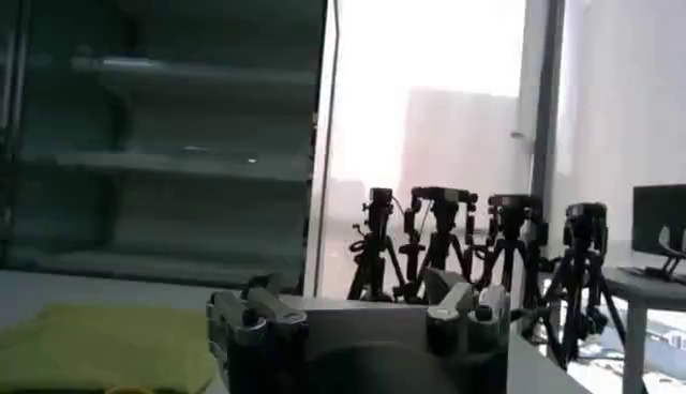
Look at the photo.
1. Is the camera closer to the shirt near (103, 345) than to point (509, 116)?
yes
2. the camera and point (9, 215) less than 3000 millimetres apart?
yes
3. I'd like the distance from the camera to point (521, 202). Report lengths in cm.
131.6 centimetres
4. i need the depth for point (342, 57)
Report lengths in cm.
170.3 centimetres
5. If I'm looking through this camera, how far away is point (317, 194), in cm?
115.0 centimetres
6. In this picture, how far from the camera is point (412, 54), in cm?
174.6 centimetres
